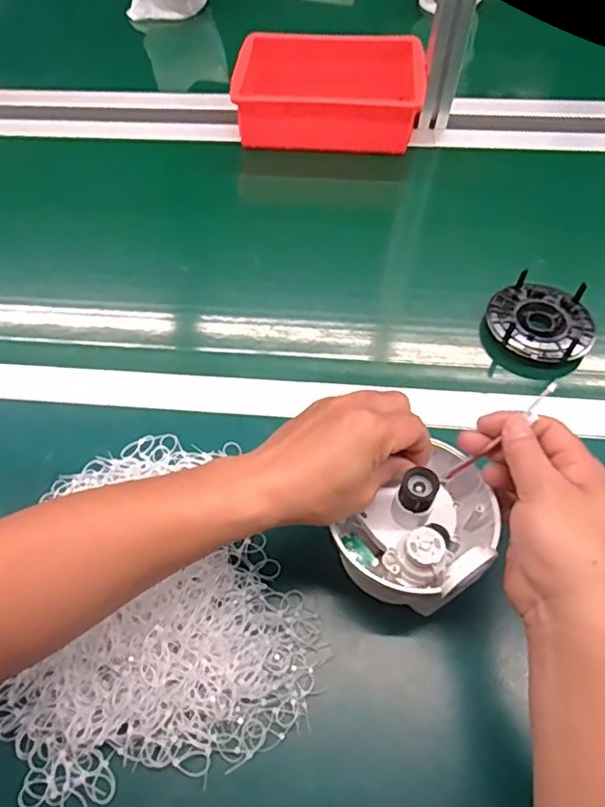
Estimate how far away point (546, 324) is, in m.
0.561
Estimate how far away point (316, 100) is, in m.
0.740
